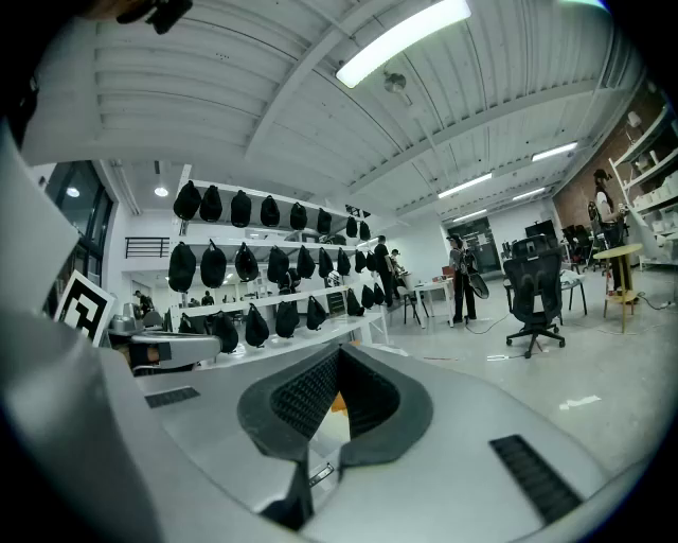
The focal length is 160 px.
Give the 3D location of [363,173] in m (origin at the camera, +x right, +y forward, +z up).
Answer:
(0.430, 2.672, 1.685)

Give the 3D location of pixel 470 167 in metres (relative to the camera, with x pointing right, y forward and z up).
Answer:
(2.747, 2.498, 2.082)

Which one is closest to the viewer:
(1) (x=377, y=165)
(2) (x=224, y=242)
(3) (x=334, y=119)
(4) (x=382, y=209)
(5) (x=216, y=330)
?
(5) (x=216, y=330)

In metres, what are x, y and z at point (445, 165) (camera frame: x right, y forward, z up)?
(2.063, 2.518, 1.963)

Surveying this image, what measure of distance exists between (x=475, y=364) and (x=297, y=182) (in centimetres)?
337.5

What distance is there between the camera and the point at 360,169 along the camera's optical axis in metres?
2.558

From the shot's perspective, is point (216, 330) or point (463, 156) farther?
point (463, 156)

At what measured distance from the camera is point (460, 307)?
7.630 feet

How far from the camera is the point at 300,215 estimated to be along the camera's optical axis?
1.298 metres

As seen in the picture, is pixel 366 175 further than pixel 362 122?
Yes

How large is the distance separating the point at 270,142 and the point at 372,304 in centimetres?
238.5

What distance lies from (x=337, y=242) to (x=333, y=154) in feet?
4.589

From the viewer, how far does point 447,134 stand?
64.56 inches

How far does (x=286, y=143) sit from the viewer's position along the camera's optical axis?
1761 mm

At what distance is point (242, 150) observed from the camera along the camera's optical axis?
1.567 meters

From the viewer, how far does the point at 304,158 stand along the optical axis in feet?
6.902

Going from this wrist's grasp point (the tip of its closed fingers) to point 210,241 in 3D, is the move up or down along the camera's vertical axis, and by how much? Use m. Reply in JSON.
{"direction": "up", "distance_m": 0.208}

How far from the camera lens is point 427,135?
5.515 ft

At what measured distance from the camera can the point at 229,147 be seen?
4.811ft

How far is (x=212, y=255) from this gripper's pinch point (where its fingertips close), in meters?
0.994

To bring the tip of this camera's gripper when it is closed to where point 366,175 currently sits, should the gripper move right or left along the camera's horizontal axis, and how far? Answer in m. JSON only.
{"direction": "right", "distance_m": 0.478}

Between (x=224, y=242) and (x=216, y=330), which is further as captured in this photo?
(x=224, y=242)

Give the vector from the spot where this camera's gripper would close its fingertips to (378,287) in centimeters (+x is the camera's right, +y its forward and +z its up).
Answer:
(48.6, 185.2, -22.0)

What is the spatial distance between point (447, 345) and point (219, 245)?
2.596 metres

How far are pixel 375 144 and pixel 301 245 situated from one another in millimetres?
1959

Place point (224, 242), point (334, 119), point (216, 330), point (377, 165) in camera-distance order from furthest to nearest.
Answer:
point (377, 165)
point (334, 119)
point (224, 242)
point (216, 330)

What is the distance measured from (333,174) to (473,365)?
10.721 feet
